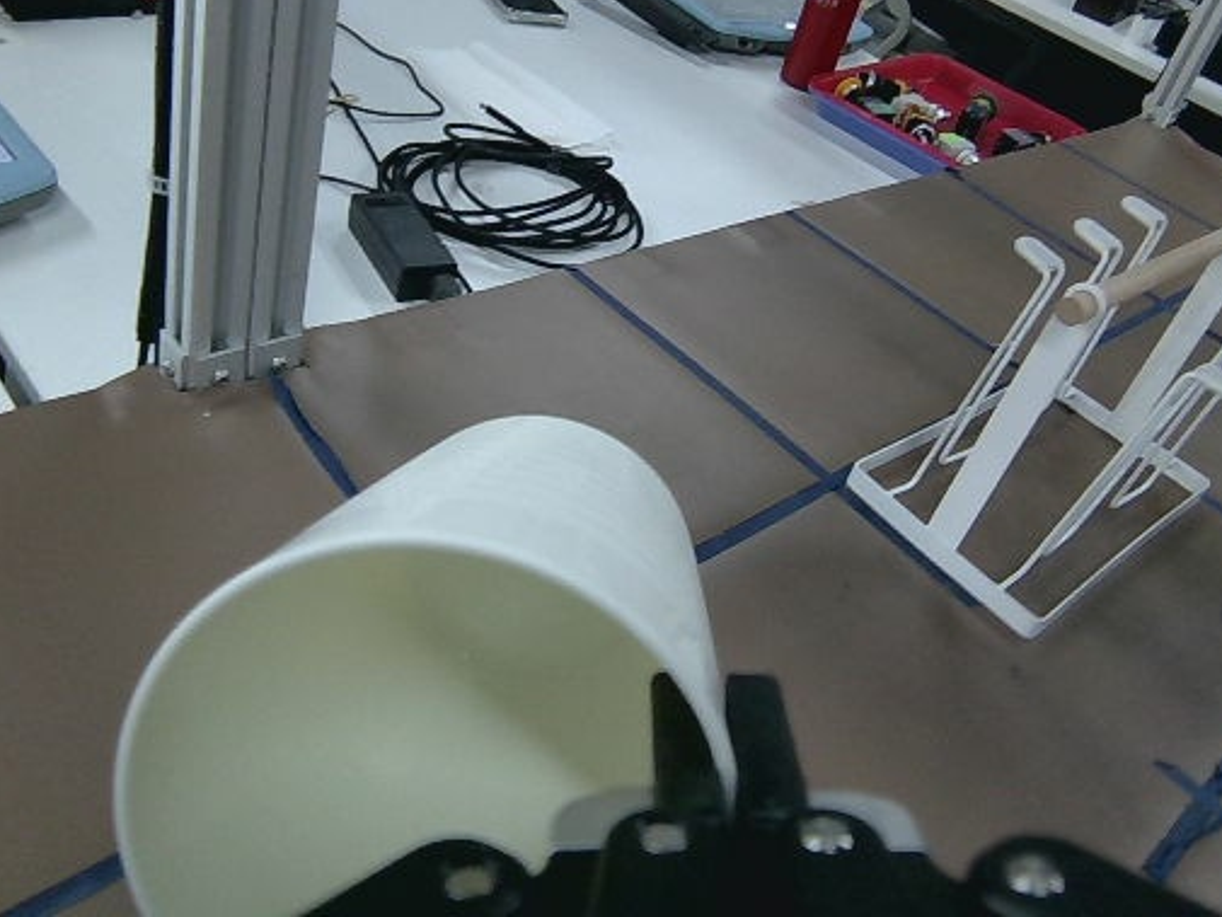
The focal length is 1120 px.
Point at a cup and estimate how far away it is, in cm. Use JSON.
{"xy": [427, 673], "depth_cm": 20.5}
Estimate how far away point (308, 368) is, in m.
0.60
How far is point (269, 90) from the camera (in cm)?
49.1
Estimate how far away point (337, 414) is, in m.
0.58
